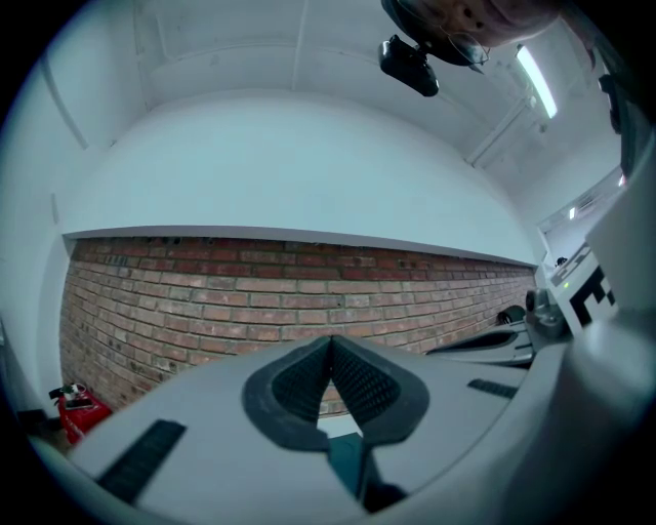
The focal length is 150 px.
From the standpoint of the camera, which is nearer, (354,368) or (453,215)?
(354,368)

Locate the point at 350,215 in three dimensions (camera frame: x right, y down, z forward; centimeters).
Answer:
(8.1, -17.5, 57.2)

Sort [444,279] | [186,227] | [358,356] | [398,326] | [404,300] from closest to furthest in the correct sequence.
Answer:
1. [358,356]
2. [186,227]
3. [398,326]
4. [404,300]
5. [444,279]

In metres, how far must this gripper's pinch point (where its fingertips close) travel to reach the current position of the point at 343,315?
0.494

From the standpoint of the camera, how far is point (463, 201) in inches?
34.95

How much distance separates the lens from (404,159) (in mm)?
850

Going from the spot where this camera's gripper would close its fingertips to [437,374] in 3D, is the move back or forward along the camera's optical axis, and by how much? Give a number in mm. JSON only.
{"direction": "back", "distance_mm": 57}

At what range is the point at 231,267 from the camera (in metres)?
0.544

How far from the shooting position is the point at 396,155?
843 millimetres

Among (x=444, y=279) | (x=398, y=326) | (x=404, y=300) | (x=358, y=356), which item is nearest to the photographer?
(x=358, y=356)

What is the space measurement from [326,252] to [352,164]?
0.465m

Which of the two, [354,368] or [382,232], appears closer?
[354,368]

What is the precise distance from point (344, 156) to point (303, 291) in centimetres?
69.4

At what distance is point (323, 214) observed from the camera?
0.546 m

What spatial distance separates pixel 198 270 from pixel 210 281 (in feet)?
0.255

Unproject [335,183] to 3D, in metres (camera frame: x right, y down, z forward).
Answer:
(0.029, -0.337, 0.617)

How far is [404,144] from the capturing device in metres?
0.958

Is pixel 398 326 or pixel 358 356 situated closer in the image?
pixel 358 356

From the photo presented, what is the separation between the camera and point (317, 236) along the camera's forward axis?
0.553 meters

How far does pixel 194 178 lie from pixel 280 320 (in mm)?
685

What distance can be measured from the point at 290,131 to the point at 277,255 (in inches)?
28.08

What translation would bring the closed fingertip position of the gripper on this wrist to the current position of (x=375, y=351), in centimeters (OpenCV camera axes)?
(2.0, 0.0, -2.7)

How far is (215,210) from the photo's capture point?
18.10 inches

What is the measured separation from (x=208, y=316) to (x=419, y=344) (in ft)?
2.886

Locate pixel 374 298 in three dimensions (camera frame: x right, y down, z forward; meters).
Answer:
(0.193, 0.157, 0.628)

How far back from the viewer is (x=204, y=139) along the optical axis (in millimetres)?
568

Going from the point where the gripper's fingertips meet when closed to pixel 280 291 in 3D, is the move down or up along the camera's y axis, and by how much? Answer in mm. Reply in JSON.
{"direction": "down", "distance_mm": 59}
